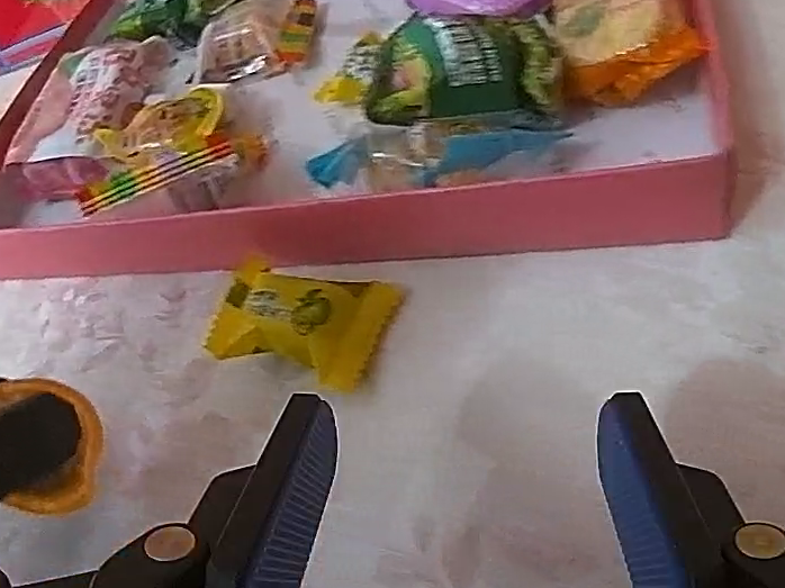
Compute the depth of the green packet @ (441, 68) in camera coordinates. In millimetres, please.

178 millimetres

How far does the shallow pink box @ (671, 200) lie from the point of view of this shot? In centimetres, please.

15.9 centimetres

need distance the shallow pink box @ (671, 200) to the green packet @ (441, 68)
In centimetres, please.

6.8 centimetres

